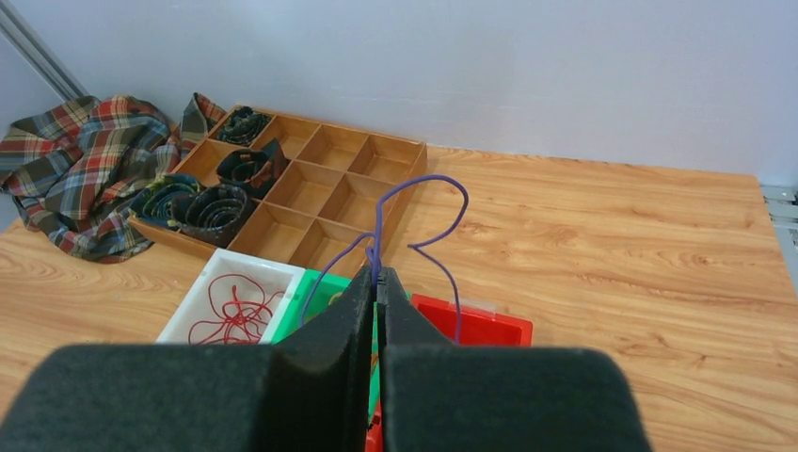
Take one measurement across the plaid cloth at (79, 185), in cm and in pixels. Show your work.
True size ≈ 26.7 cm
Opposite edges: (49, 238), (130, 96)
Apparent size = √((130 − 49)² + (238 − 96)²) = 163 px
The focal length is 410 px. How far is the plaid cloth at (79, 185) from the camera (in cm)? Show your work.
Depth = focal length × true size ÷ apparent size = 410 × 26.7 ÷ 163 = 67.2 cm
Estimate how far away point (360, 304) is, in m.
0.10
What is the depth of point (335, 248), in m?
0.55
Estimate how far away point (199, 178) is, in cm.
62.8
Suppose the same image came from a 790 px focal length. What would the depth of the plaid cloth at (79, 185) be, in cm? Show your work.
Depth = focal length × true size ÷ apparent size = 790 × 26.7 ÷ 163 = 129.4 cm
